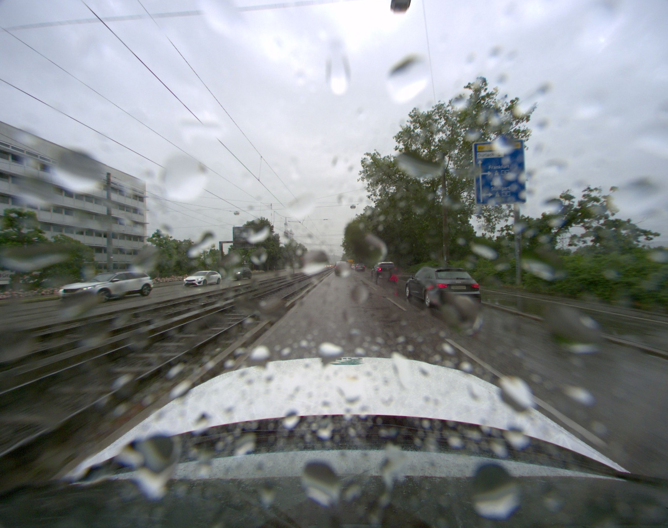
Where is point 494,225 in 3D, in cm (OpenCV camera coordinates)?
(1650, -390, 2641)

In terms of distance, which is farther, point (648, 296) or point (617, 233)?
point (617, 233)

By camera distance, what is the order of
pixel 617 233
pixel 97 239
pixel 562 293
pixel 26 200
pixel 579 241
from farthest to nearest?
pixel 97 239 > pixel 26 200 > pixel 579 241 > pixel 617 233 > pixel 562 293

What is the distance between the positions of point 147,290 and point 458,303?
60.9ft

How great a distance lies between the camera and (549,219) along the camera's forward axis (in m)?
19.3

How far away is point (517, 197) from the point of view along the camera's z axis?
524 inches

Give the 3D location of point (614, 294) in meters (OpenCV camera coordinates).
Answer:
(9.60, 1.09, 8.70)

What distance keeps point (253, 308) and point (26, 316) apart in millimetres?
8392

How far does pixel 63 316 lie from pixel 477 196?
18930mm

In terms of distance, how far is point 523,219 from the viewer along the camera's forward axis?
24630mm

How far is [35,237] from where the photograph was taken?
19.3 meters

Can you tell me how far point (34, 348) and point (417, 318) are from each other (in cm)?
885

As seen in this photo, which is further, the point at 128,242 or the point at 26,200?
the point at 128,242

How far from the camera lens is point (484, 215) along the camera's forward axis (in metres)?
25.2

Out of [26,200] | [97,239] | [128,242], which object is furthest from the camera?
[128,242]

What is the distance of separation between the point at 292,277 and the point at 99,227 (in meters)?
50.0

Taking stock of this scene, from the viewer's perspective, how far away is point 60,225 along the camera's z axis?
45.7m

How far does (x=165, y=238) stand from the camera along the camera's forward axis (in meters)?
31.6

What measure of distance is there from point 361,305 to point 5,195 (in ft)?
201

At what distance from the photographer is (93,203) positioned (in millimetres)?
51937

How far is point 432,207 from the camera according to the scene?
2537cm

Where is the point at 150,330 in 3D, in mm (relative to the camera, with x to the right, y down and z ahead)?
(-4806, 1719, 6379)

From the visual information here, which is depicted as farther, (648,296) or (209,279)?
(209,279)
